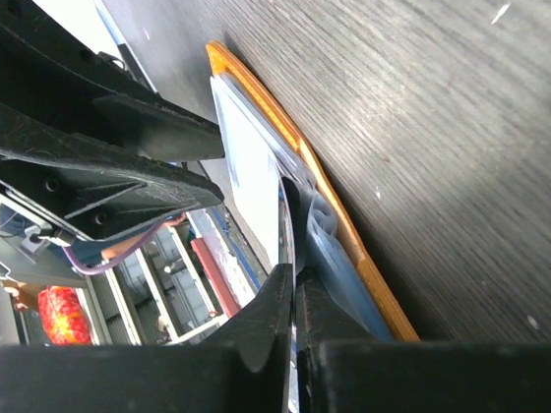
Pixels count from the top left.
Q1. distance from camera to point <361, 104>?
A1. 92mm

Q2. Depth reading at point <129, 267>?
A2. 4444mm

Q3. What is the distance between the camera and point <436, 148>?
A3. 75mm

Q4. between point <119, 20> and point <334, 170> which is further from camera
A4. point <119, 20>

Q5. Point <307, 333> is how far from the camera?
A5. 84mm

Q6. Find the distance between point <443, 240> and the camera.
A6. 86mm

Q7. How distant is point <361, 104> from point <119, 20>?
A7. 472mm

